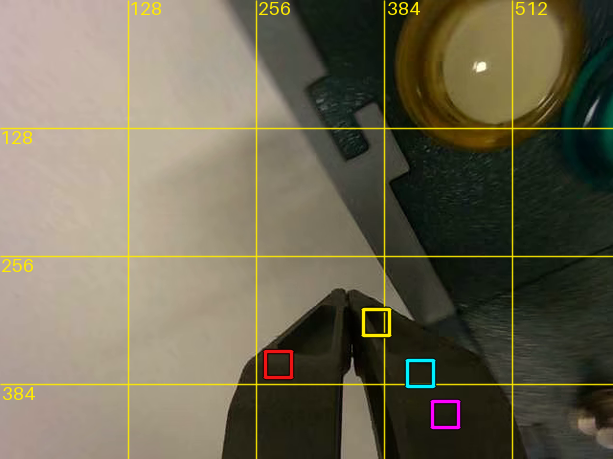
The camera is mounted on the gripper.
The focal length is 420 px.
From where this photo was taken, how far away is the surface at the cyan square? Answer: That's 7.8 cm.
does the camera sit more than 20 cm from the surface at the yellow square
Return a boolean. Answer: false
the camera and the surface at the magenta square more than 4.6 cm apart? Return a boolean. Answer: true
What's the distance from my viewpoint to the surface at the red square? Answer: That's 8.4 cm.
